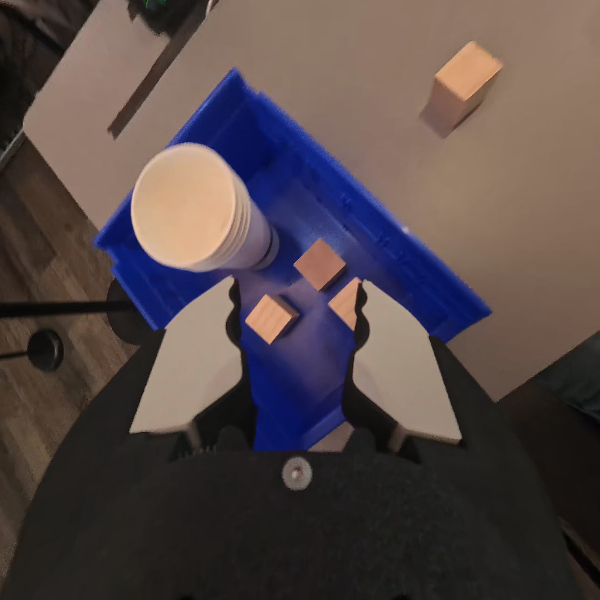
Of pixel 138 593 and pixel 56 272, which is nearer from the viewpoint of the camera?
pixel 138 593

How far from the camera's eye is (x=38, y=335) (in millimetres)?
1413

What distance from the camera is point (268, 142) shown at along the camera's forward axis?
0.282 m

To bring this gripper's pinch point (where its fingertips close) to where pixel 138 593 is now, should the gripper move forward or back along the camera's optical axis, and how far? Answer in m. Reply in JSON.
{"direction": "back", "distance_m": 0.107}

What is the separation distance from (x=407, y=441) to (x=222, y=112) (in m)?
0.286

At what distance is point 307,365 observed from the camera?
29.9 cm

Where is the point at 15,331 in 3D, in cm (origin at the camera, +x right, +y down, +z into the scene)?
(-169.9, 18.8, 150.5)

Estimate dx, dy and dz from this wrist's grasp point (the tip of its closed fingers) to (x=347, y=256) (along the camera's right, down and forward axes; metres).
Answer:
(0.055, -0.040, 0.144)

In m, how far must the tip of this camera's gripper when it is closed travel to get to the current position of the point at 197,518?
0.112

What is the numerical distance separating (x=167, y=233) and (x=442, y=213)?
0.872 feet

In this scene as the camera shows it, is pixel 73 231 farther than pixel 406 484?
Yes

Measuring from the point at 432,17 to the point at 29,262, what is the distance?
2.101 m

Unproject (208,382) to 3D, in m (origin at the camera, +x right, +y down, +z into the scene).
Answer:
(-0.026, 0.023, 0.071)

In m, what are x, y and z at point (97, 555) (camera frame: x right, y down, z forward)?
(-0.031, 0.040, 0.039)

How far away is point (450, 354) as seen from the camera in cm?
8.3

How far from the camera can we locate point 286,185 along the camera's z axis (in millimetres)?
306

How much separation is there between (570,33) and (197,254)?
401mm

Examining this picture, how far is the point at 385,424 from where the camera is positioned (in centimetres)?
6.5

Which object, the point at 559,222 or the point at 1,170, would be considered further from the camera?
the point at 1,170

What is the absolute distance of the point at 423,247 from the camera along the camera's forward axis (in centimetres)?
17.6

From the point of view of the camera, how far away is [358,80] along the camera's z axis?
28.8cm

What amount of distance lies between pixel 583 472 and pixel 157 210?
19.52 inches

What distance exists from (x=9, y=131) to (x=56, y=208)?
604mm

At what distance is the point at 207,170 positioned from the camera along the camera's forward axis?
18.1cm

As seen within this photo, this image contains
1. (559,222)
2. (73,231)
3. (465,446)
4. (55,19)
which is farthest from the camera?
(73,231)

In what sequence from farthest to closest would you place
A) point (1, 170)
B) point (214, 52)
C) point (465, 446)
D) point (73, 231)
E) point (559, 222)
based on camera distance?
point (1, 170), point (73, 231), point (214, 52), point (559, 222), point (465, 446)

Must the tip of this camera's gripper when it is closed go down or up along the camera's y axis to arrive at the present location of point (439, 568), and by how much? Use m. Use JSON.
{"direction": "down", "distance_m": 0.051}
